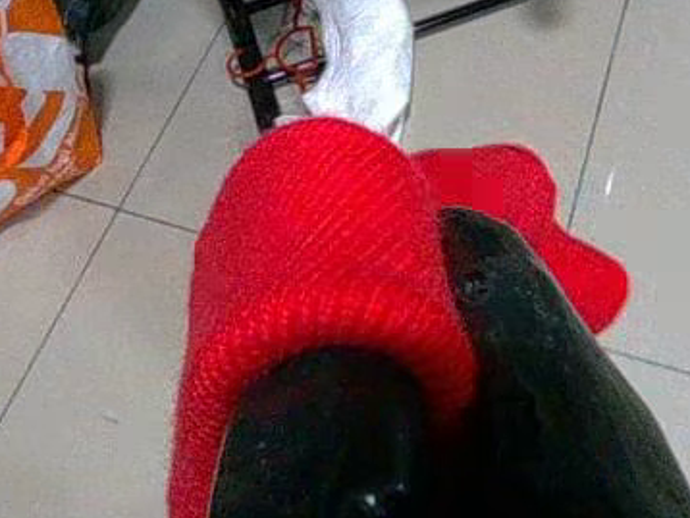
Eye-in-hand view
1. For this image, determine the depth of point (255,274). (in cm)
Around 6.5 cm.
2. Along the viewing direction, how far away is point (398,241)? (in cm)
Around 6.7 cm.
3. What depth does the camera see point (307,151) at? (in cm)
Around 7.6 cm.
4. How far off is point (255,274) from point (398,241)? (in cm)
Around 1.2 cm.
5. Camera distance of point (185,77)? (in cm)
Around 105.4 cm.
6. Is the gap between the camera and point (105,128) smaller than 73 cm?
No.
7. In this picture, how far from the camera is point (455,41)? (in cm)
Around 101.1 cm.
8. Let me know whether point (660,245) is farther from the camera than 100 cm.
No.
